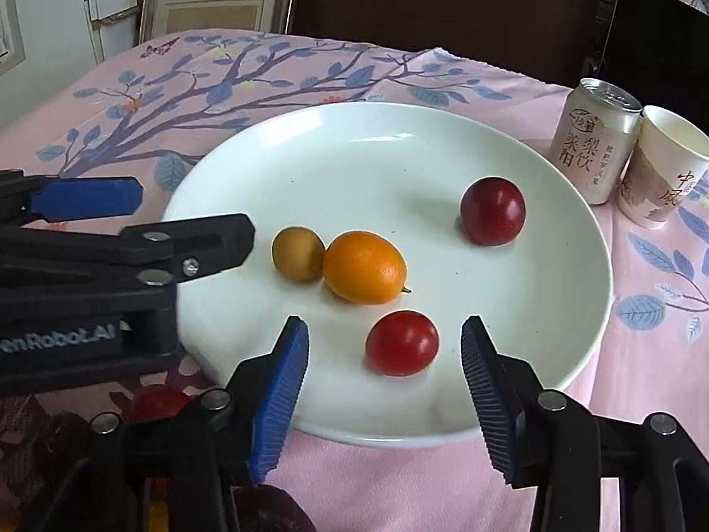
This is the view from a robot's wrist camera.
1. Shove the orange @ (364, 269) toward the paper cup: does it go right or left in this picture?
Right
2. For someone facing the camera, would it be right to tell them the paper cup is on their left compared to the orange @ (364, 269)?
Yes
